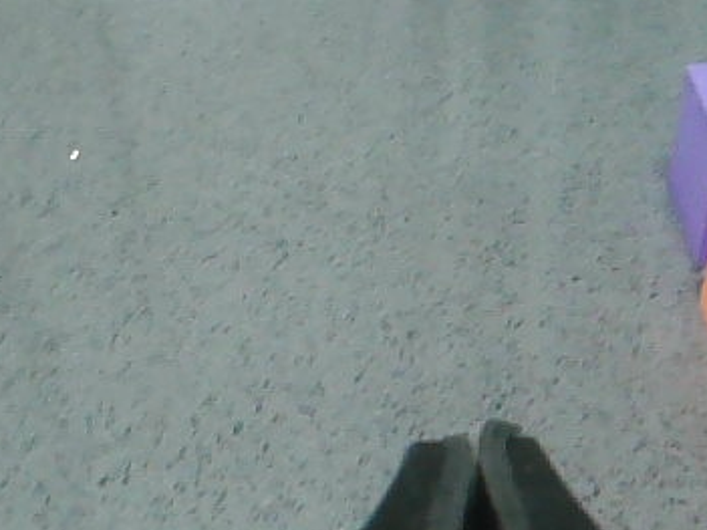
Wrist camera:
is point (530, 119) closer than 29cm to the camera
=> no
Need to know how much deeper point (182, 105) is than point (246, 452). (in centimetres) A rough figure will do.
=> approx. 19cm
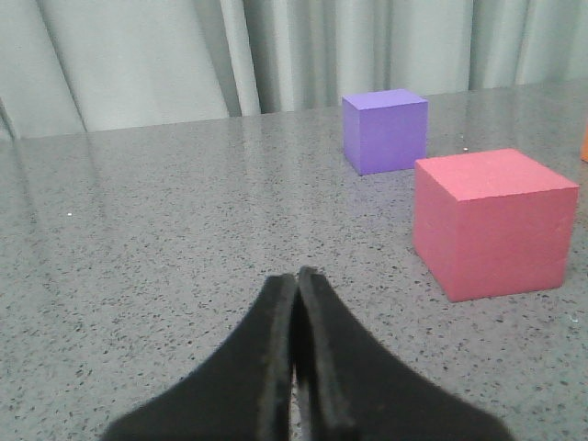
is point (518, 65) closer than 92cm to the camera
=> yes
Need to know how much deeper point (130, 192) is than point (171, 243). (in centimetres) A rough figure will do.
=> approx. 9cm
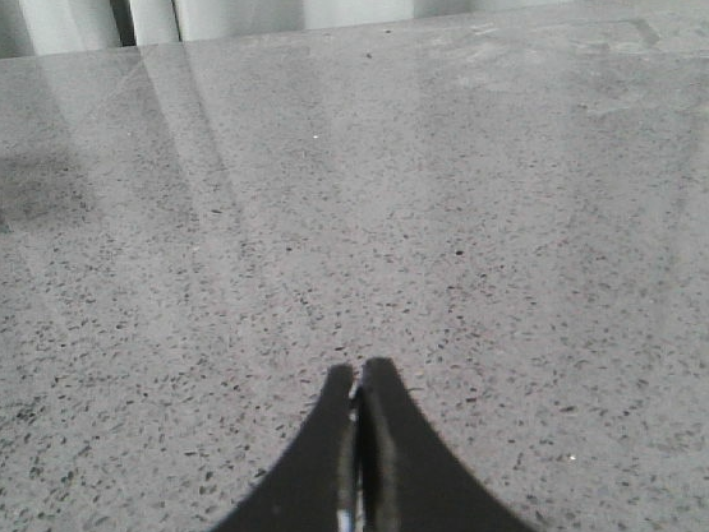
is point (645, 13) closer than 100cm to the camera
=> yes
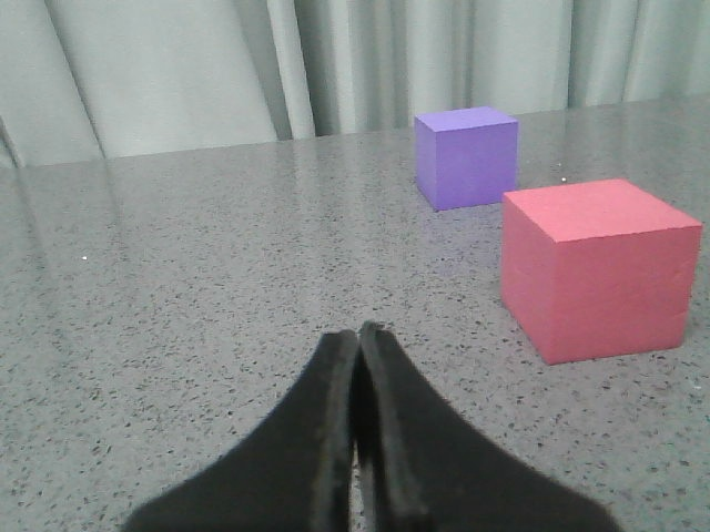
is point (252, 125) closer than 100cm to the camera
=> yes
